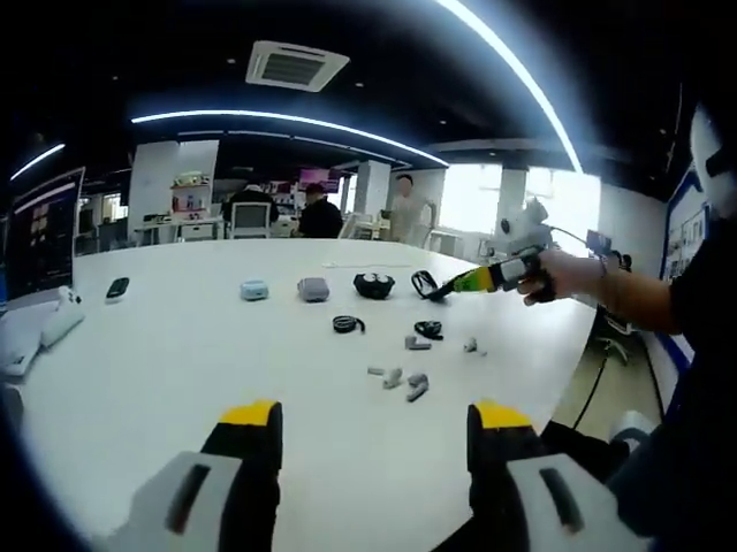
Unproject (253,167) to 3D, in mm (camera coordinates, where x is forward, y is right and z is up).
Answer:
(4919, -2967, 3028)

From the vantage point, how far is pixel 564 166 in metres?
2.99

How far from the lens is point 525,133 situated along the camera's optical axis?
277.4 cm

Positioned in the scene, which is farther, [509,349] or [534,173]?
[534,173]

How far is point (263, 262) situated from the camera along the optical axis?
1.948ft

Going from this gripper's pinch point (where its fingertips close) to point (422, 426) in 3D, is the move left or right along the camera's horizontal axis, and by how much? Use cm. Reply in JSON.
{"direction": "right", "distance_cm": 4.0}

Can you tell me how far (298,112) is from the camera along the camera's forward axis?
9.984ft

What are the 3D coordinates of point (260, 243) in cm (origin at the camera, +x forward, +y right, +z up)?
(88.8, -45.4, 18.7)

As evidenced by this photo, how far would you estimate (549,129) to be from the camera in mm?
2316

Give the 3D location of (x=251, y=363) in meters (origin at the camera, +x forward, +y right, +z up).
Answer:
(0.209, -0.120, -0.073)

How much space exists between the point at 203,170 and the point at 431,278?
12.969ft

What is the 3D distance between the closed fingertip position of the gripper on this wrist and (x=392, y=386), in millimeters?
97

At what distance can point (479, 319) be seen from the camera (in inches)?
15.59

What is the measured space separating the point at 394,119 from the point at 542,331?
164.53 inches

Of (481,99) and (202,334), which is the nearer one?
(202,334)

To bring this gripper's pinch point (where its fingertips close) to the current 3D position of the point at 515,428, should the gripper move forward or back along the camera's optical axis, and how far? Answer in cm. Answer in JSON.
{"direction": "back", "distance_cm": 4.8}

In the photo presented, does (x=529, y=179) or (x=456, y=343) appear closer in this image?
(x=456, y=343)

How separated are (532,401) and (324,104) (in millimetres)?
4057

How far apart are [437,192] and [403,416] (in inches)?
243.63

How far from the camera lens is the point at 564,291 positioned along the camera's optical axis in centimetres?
28.1

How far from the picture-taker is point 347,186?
245.64 inches

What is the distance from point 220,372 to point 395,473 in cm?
17.4

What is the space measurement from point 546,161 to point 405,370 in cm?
508.1

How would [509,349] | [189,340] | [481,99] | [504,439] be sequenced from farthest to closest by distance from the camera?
[481,99] > [509,349] > [189,340] > [504,439]

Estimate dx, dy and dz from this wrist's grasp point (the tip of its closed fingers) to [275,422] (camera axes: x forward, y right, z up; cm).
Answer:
(-3.5, -4.1, -0.8)

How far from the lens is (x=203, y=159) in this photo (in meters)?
2.67

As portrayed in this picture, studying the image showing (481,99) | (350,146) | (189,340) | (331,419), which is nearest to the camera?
(331,419)
